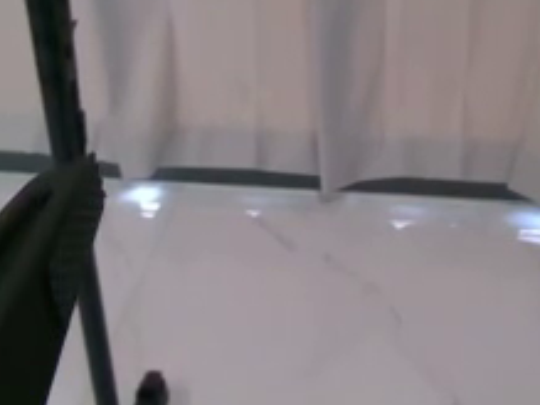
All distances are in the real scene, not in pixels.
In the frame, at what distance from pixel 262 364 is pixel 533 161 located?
2.289 feet

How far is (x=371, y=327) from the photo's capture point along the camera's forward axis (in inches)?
49.51

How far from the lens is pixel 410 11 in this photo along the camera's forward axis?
4.813 feet

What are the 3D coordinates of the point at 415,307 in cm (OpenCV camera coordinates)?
(24.4, 17.4, 130.0)

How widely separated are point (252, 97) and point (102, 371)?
0.842 m

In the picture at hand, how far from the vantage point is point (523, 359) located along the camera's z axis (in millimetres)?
1184

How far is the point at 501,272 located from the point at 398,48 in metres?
0.467

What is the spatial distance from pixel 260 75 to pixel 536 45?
0.531 m

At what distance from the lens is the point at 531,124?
1506 millimetres

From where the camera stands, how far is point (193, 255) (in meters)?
1.440

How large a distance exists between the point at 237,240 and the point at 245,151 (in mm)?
226

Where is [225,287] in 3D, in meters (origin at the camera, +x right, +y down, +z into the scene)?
(-0.069, 0.144, 1.357)

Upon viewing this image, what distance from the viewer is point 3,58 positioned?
161.0 centimetres

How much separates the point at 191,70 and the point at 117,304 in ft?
1.672

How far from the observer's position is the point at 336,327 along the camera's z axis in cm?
125.9

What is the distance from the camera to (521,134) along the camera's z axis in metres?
1.536

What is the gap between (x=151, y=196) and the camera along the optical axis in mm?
1615

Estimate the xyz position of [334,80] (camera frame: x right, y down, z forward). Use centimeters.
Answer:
(12.7, -23.1, 150.8)
